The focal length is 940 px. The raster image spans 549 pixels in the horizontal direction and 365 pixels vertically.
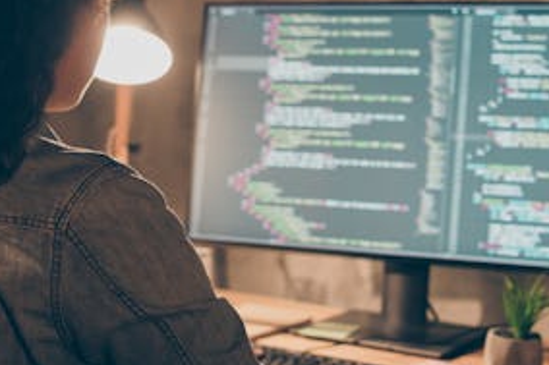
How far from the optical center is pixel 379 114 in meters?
1.47

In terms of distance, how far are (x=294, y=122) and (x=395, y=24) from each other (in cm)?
23

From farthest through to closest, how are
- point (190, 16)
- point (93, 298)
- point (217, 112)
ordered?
point (190, 16), point (217, 112), point (93, 298)

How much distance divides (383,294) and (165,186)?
0.62 metres

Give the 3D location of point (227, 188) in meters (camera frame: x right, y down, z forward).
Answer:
(-0.08, 0.01, 1.58)

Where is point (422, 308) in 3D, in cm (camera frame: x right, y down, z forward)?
(24, 20, 151)

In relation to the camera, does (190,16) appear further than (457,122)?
Yes

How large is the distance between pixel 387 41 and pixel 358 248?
0.33 metres

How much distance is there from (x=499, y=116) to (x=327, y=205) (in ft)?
1.00

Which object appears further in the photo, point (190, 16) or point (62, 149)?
point (190, 16)

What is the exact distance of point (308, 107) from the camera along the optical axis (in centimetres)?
152

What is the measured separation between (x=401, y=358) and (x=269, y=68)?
0.51 meters

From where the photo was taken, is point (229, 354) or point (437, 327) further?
point (437, 327)

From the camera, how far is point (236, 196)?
1.57 metres

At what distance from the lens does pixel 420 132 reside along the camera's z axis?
4.73ft

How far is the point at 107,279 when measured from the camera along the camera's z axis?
742 millimetres

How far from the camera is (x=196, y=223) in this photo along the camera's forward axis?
5.26ft

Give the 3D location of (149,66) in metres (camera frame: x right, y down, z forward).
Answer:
(-0.21, -0.20, 1.63)

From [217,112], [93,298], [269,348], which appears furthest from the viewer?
[217,112]

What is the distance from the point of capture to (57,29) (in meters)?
0.80

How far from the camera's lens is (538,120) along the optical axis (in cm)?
136

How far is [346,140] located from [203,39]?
310 millimetres

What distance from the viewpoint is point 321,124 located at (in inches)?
59.3
